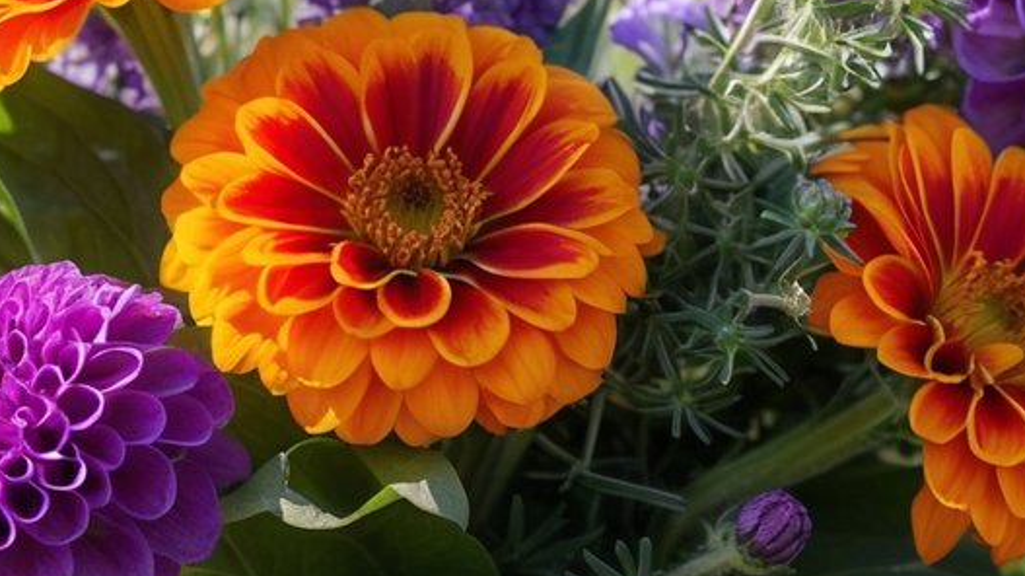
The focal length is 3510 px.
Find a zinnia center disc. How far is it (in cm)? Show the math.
Position in the image: (413, 205)
Endpoints: (347, 195), (479, 215)
Span in pixels = √((479 − 347)² + (215 − 195)²) = 134 px
Physical span ≈ 2.2 cm
Distance from the camera = focal length × physical span ÷ span in pixels = 3510 × 2.2 ÷ 134 = 57.6 cm
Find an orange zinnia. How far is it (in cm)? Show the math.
Position in the image: (409, 224)
Endpoints: (181, 178), (640, 281)
Span in pixels = √((640 − 181)² + (281 − 178)²) = 470 px
Physical span ≈ 7.7 cm
Distance from the camera = focal length × physical span ÷ span in pixels = 3510 × 7.7 ÷ 470 = 57.5 cm
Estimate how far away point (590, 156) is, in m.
0.580
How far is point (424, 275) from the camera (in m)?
0.571
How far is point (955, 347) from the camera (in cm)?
58.3
